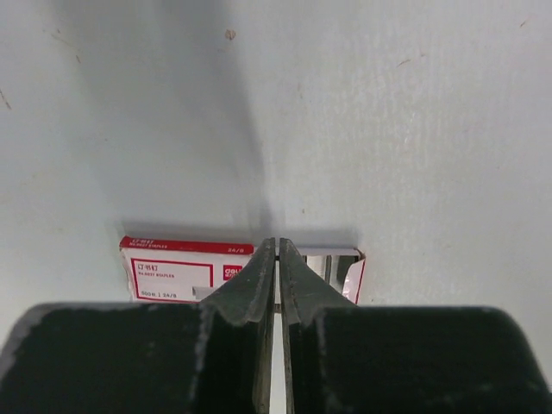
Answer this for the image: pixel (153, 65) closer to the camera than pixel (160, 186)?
Yep
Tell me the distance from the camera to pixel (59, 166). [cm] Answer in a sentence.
Pixel (59, 166) sits 16.4cm from the camera.
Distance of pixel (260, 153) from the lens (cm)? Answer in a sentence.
The photo places pixel (260, 153) at a depth of 15.9cm.
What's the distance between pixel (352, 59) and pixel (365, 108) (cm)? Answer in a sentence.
The distance separating pixel (352, 59) and pixel (365, 108) is roughly 2.1cm.
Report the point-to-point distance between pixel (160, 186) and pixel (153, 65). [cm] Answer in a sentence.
Between pixel (160, 186) and pixel (153, 65), the distance is 5.6cm.
